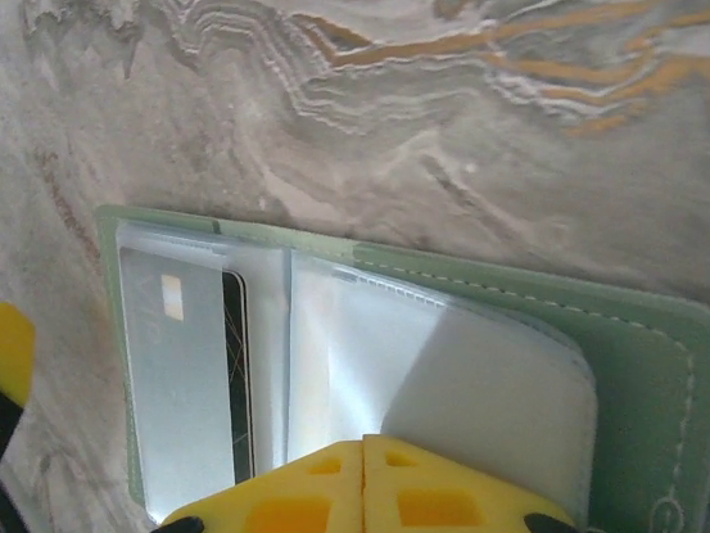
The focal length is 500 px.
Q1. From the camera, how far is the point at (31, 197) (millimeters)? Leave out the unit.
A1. 228

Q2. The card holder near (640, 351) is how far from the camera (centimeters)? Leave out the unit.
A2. 6.5

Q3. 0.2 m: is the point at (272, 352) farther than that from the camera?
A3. no

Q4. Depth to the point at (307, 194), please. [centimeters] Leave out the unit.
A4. 10.5

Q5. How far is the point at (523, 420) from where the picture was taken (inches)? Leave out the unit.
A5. 2.9

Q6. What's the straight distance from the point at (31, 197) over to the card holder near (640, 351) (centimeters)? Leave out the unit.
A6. 25.1

